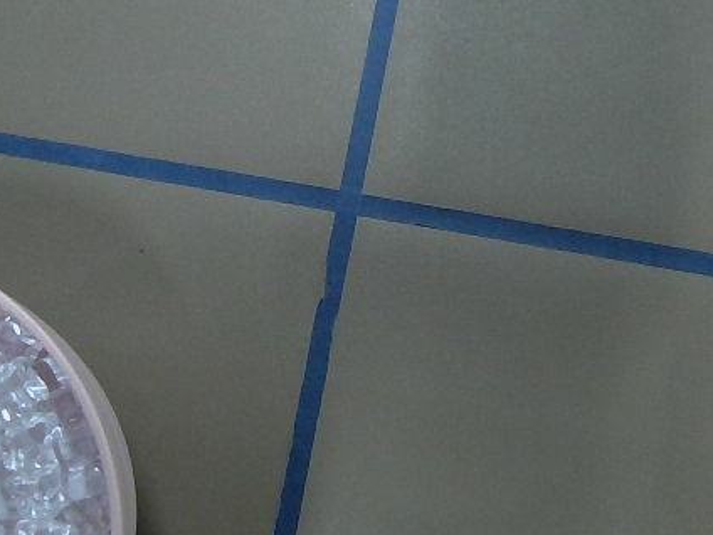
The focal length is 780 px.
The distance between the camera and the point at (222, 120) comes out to 36 centimetres.
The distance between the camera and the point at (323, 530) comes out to 34 centimetres.
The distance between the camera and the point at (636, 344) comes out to 34 centimetres.
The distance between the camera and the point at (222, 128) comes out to 36 centimetres.
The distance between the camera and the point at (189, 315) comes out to 35 centimetres.
